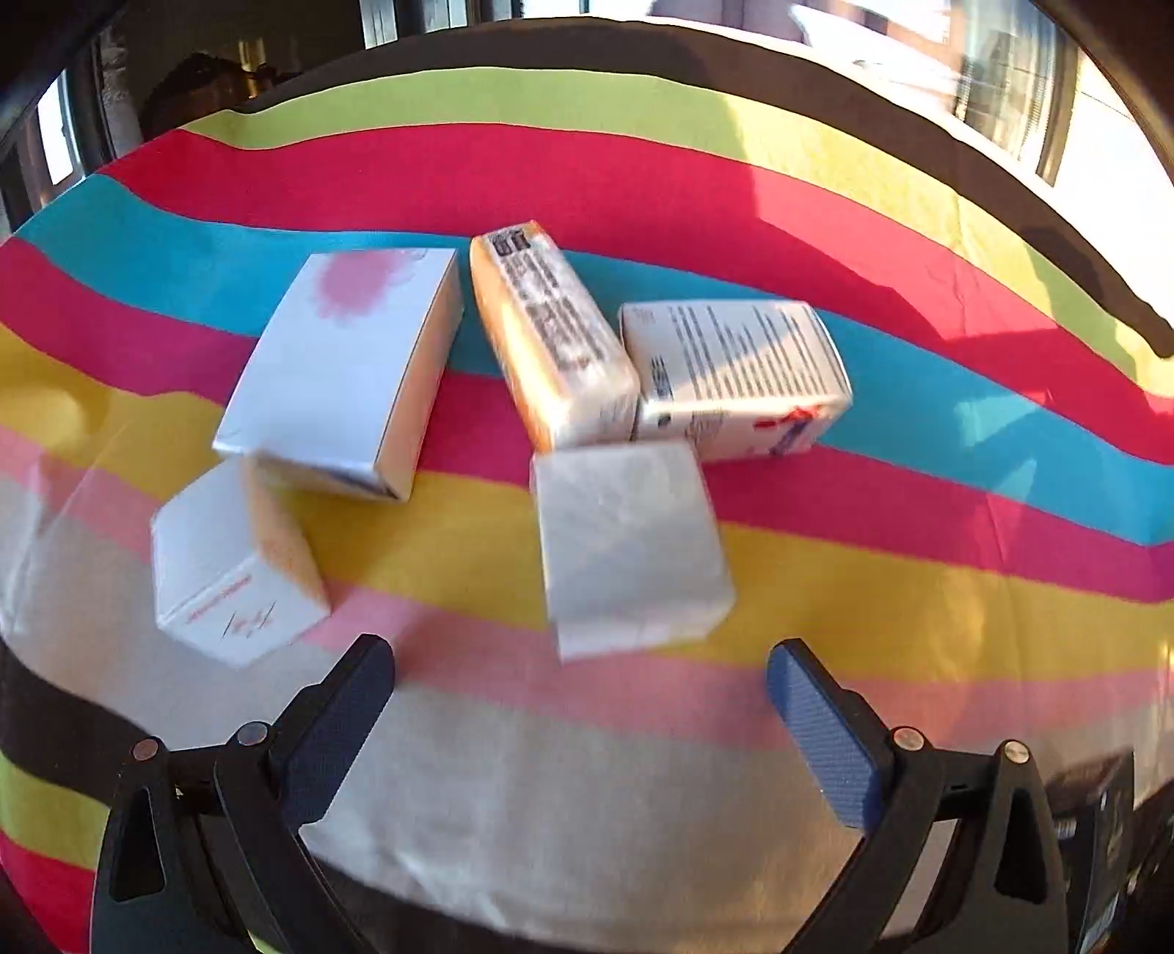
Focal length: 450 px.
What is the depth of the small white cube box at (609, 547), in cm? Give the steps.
Physical size ≈ 3.9 cm
Opposite edges: (542, 557), (718, 533)
Size in pixels = √((718 - 542)² + (557 - 533)²) = 178 px
Distance = focal length · physical size / size in pixels = 450 · 3.9 / 178 = 9.9 cm
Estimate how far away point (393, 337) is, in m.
0.120
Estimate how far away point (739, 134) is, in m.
0.144
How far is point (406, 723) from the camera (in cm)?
10.3
